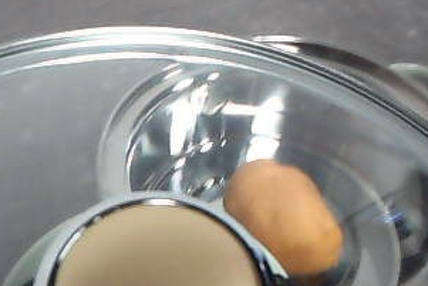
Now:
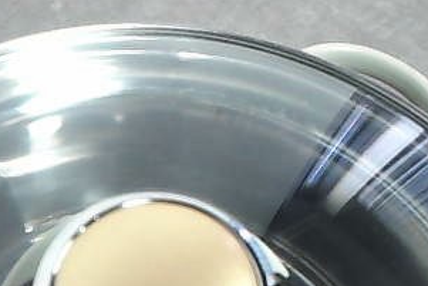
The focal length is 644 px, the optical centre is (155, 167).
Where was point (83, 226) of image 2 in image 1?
moved
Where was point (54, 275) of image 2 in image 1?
moved
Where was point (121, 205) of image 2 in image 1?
moved
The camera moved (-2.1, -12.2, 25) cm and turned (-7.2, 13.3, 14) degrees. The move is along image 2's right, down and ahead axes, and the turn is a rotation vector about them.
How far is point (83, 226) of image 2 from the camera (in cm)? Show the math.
Same point in image 1: it moved, so can't triangulate
Estimated depth ≈ 11.7 cm
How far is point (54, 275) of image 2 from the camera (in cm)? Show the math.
Same point in image 1: it moved, so can't triangulate
Estimated depth ≈ 11.3 cm
